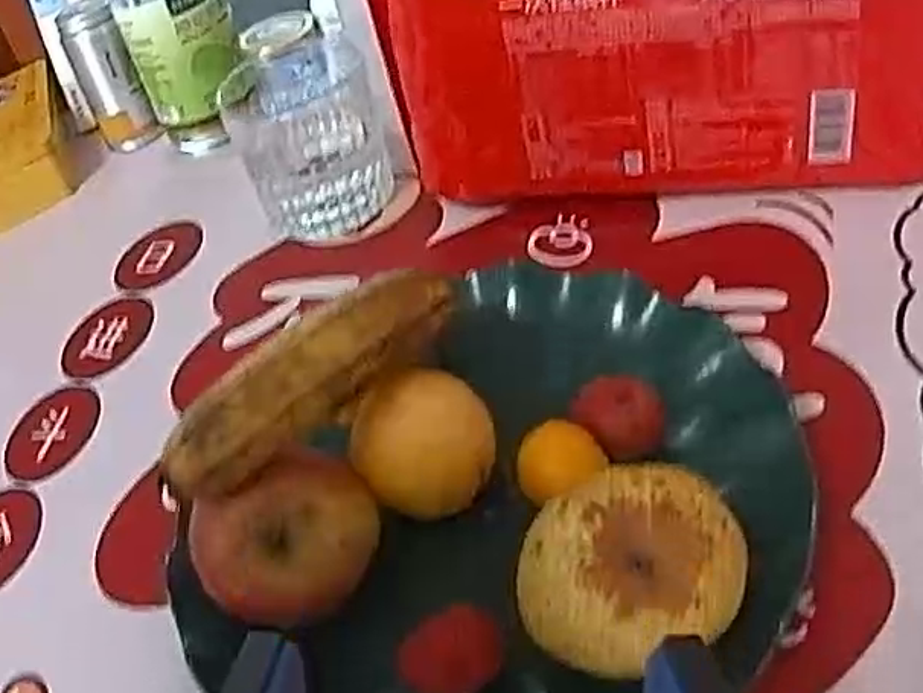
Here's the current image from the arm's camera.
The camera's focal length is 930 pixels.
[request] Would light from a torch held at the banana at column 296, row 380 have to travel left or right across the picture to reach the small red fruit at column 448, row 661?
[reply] right
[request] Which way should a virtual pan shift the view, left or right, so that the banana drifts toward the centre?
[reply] left
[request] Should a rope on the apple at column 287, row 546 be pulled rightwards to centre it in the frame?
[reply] yes
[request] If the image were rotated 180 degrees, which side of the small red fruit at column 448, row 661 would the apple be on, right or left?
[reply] right
